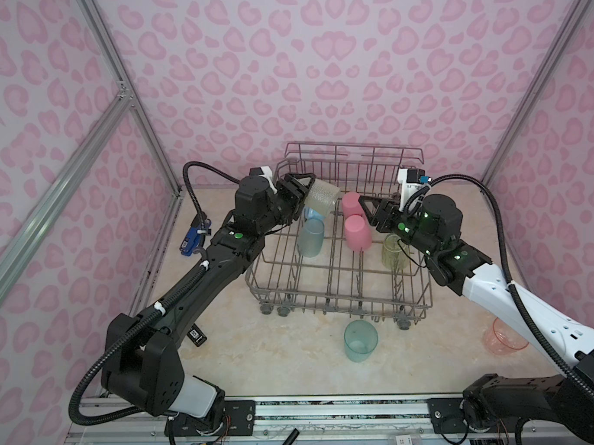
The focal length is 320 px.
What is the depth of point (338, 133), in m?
1.09
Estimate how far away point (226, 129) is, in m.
1.08
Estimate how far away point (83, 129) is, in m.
0.80
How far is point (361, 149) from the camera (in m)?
1.15
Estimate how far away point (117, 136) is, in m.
0.93
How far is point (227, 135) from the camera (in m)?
1.09
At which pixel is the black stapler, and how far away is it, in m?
(196, 334), 0.843 m
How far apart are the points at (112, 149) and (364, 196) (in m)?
0.71
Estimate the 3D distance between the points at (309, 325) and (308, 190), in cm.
41.3
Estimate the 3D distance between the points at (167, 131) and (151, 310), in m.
0.79
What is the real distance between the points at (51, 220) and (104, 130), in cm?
27.5
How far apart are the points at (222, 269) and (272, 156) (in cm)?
69.6
